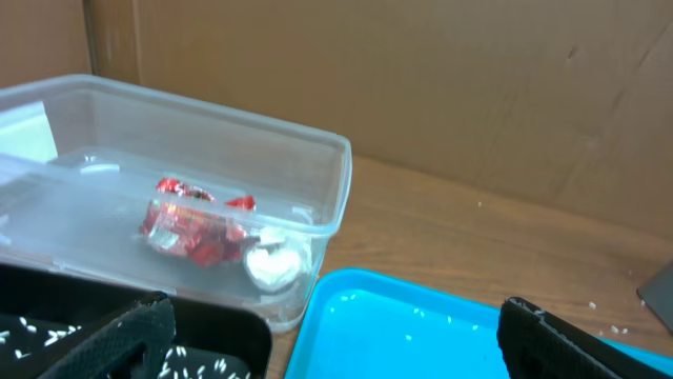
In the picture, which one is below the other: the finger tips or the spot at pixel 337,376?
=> the spot at pixel 337,376
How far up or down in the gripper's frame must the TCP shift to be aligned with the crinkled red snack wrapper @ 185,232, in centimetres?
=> down by 6.2 centimetres
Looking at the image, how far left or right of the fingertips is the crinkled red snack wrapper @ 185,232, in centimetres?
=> left by 10.8 centimetres
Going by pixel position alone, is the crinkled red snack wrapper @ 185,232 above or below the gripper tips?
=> above
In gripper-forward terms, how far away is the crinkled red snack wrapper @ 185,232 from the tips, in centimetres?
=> 13.5 centimetres
